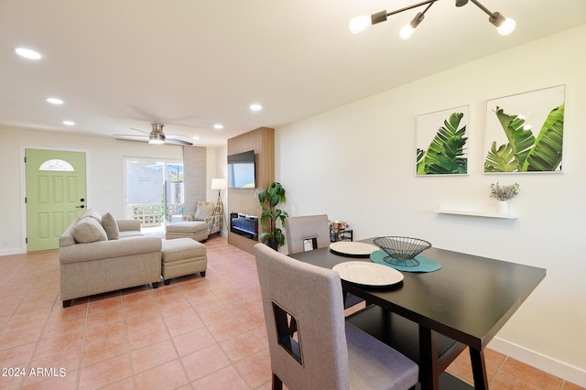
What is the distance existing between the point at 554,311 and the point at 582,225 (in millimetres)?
678

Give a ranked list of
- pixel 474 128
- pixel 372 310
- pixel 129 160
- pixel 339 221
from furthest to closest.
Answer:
pixel 129 160
pixel 339 221
pixel 474 128
pixel 372 310

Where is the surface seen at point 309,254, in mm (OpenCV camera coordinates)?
(112, 417, 1694)

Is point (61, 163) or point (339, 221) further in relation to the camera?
point (61, 163)

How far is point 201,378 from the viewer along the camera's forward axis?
1.73 meters

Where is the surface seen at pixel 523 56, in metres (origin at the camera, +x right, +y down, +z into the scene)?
(1.80, -1.09, 1.90)

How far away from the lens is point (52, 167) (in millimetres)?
4973

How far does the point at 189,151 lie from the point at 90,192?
2.33 metres

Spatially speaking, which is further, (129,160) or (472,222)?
(129,160)

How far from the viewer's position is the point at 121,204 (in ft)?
18.6

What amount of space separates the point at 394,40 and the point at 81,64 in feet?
8.89

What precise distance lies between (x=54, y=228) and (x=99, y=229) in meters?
3.32

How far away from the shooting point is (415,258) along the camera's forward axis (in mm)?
1583

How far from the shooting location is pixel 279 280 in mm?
1012

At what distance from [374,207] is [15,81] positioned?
4146 millimetres

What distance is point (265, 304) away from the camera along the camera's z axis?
1174 mm

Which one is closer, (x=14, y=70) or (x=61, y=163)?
(x=14, y=70)

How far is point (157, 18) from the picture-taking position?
5.29 ft

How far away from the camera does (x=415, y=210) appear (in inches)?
101

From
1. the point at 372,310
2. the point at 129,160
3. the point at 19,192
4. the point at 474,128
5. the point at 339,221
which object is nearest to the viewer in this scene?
the point at 372,310

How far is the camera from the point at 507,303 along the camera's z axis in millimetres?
1001

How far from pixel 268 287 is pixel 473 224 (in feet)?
6.63

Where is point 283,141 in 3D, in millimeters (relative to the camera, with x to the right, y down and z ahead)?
(-175, -977, 4438)
